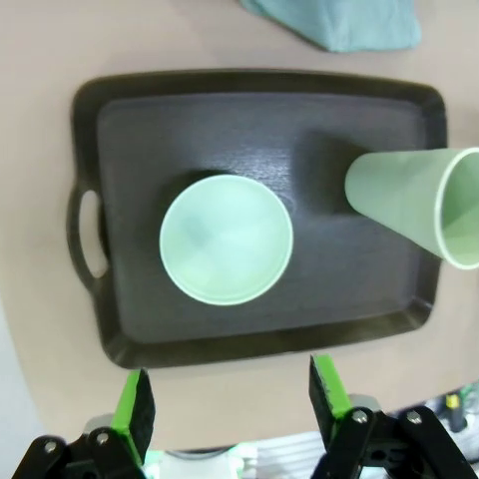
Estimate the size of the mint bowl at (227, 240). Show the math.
True size ≈ 12.6 cm
Edge pixels: (159, 240), (292, 240)
Apparent size = 292 - 159 = 133 px
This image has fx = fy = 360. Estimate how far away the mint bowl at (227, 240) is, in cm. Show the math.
Depth = focal length × true size / apparent size = 360 × 12.6 / 133 = 34.1 cm
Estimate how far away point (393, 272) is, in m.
0.442
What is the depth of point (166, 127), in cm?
33.6
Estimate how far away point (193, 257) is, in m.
0.341
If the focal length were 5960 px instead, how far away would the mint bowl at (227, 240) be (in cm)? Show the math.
Depth = focal length × true size / apparent size = 5960 × 12.6 / 133 = 564.6 cm
